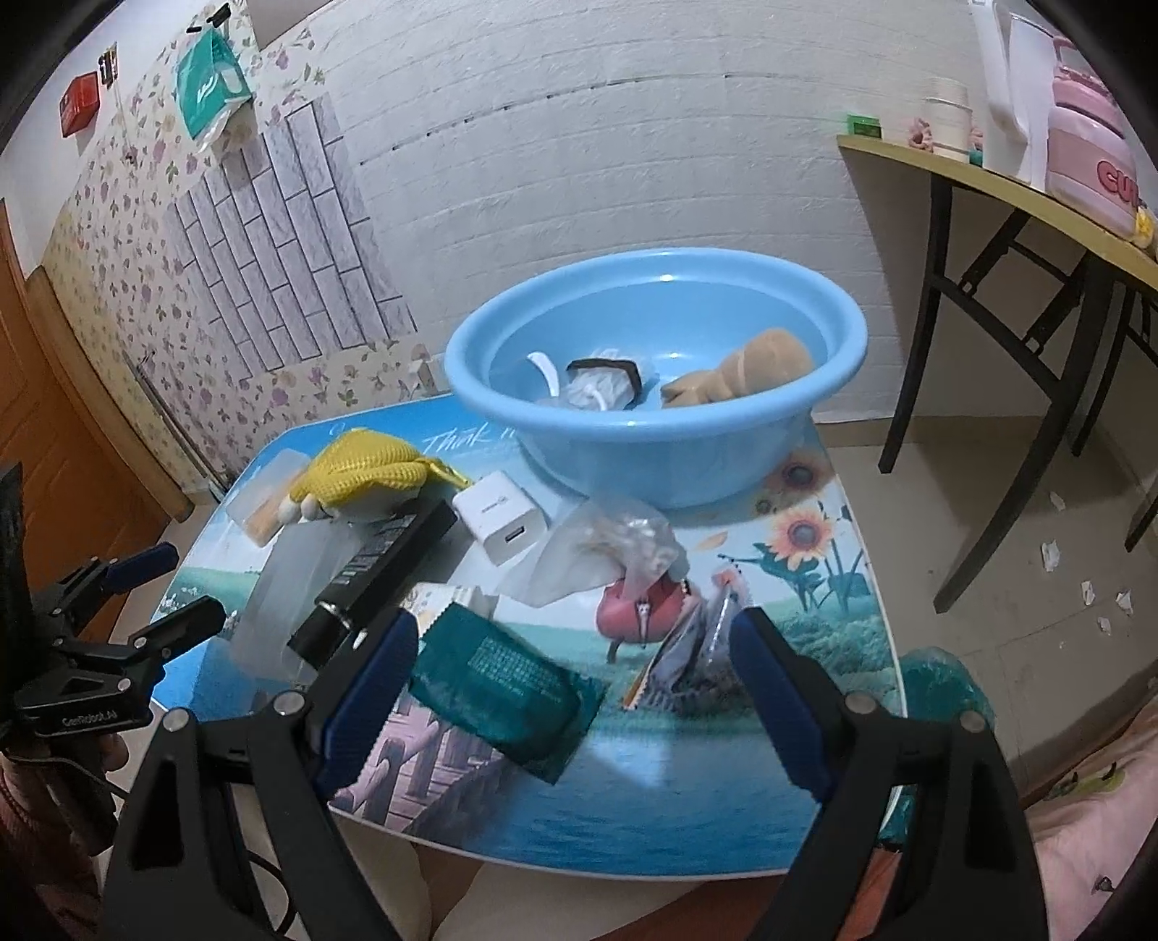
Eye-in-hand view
x, y, z in centimetres of the dark green pouch relative to the camera (x forward, y right, z down)?
Answer:
17.7, -3.9, 8.4
In the camera's frame, with x forward, y right, z down, what is the (x, y, z) position of the white charger in centimetres?
Answer:
23.9, -3.8, 1.8
How many centimetres is the tan plush toy from the camera along each axis? The axes are x forward, y right, z down; give signed x, y, z.
Answer:
20.0, 9.7, -6.3
